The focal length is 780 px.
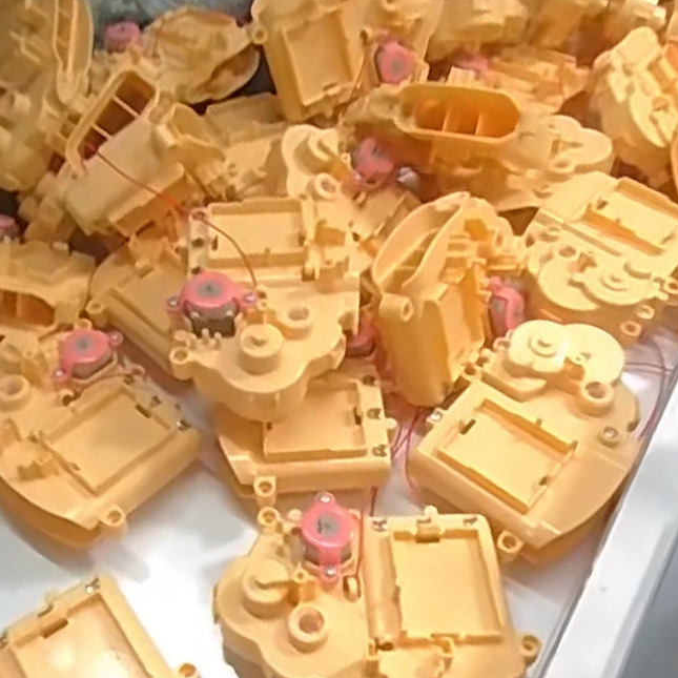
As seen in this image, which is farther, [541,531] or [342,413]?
[342,413]

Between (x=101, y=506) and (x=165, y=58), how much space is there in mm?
276

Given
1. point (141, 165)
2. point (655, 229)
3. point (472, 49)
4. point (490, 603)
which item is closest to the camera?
point (490, 603)

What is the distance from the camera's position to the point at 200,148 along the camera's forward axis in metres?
0.339

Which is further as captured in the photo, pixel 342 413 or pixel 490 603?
pixel 342 413

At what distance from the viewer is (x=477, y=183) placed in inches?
15.74

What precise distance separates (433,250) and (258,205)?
78 mm

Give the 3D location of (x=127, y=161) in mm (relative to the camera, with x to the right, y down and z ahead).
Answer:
(-89, -75, 327)

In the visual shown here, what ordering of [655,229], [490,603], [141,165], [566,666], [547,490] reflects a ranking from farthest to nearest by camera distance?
1. [655,229]
2. [141,165]
3. [547,490]
4. [490,603]
5. [566,666]

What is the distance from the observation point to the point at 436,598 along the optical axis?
27.2 centimetres

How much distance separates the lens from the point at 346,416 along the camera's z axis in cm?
30.8

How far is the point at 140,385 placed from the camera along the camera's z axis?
0.320m

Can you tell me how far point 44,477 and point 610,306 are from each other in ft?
0.802

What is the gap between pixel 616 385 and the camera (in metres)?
0.319

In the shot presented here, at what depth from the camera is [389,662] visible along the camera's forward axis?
0.243m

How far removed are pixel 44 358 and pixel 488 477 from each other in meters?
0.184

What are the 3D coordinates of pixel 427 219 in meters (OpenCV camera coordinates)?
(0.037, -0.050, 0.329)

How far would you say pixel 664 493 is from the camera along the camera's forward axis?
242 mm

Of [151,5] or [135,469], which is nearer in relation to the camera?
[135,469]

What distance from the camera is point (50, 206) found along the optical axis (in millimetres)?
358

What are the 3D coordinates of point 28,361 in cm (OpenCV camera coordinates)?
(-12.6, 0.9, 31.1)
